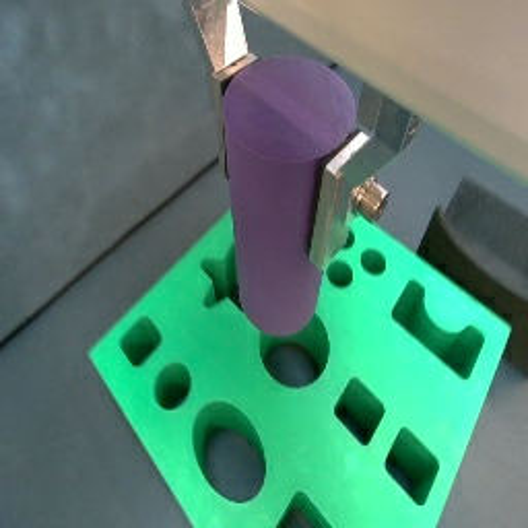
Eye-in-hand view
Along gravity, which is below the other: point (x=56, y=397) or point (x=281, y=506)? Point (x=56, y=397).
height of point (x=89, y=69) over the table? ~4.0 inches.
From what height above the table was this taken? ~10.5 inches.
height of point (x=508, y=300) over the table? ~1.8 inches.
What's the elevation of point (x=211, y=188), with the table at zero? ~0.0 inches.
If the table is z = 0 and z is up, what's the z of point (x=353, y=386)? ~1.5 inches.
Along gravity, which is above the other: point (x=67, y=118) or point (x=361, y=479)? Point (x=67, y=118).
